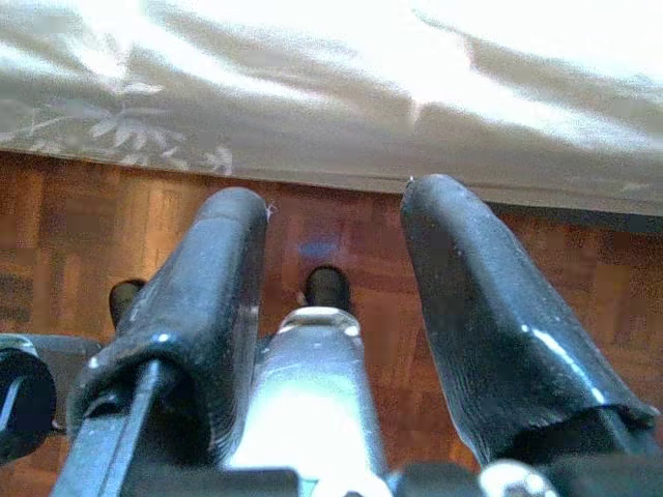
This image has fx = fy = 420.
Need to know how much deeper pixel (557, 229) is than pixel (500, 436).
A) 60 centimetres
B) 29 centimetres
A)
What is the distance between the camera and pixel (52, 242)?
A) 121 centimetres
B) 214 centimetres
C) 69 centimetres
C)
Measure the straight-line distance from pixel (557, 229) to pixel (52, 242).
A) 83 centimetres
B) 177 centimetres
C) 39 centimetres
A)
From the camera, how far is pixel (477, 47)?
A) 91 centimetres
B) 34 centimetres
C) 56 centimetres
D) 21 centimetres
D)
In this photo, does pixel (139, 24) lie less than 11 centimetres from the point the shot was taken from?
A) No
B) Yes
A)
